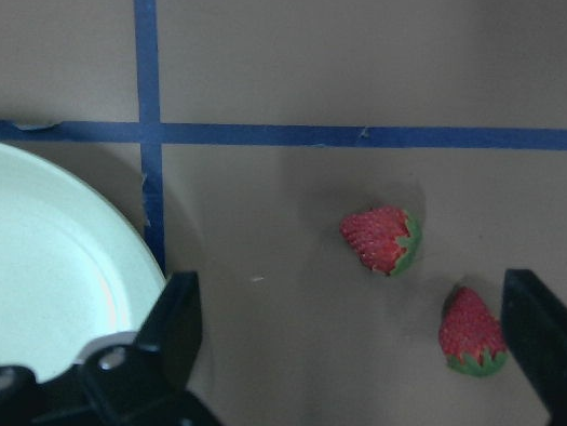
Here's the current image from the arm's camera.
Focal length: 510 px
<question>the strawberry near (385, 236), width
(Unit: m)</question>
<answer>0.029</answer>
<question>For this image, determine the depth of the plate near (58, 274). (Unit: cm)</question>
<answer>24.3</answer>
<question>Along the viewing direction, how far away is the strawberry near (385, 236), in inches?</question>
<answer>8.6</answer>
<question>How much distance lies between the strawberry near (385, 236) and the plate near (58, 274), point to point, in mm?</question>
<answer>157</answer>
